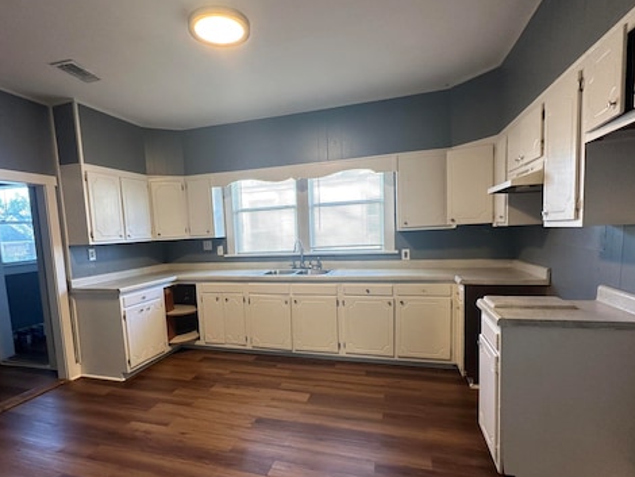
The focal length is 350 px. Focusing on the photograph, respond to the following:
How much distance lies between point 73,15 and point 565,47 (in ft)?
9.32

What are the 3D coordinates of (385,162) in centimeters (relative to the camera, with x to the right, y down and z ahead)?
(68, -77, 385)

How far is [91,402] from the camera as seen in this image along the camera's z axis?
274cm

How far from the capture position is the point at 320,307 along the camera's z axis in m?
3.63

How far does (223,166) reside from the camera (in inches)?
169

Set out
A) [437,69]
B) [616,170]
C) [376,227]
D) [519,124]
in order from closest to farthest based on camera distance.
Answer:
1. [616,170]
2. [519,124]
3. [437,69]
4. [376,227]

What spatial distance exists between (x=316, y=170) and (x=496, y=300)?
240 cm

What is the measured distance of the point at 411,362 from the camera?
11.4 ft

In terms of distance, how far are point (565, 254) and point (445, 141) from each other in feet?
5.57

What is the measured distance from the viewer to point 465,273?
3358 millimetres

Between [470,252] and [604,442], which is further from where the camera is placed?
[470,252]

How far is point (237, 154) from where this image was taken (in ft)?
14.0

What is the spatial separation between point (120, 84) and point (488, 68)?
3243 mm

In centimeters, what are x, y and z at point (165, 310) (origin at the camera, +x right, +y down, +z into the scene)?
(-177, 83, 380)

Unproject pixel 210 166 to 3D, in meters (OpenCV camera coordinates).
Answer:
(-1.37, -0.88, 4.33)

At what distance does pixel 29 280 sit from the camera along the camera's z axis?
4618mm

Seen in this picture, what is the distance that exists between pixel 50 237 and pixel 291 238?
8.32ft

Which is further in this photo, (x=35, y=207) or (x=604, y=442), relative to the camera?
(x=35, y=207)

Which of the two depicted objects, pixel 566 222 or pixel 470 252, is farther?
pixel 470 252

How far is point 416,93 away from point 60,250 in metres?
3.91

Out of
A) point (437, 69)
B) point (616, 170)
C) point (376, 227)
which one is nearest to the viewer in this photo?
point (616, 170)

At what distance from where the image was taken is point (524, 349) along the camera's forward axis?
186 centimetres

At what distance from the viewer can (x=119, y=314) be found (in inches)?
125
